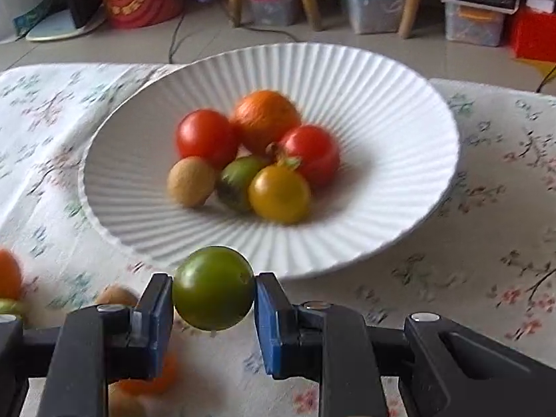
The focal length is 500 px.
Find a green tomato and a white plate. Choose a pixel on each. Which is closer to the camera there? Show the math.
Green tomato: at (215, 296), depth ≈ 13.3 cm
White plate: at (383, 91), depth ≈ 29.6 cm
Depths: 13.3 < 29.6
Closer to the camera: green tomato
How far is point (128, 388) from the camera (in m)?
0.19
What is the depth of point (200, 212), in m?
0.27
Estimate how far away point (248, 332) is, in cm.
22.1
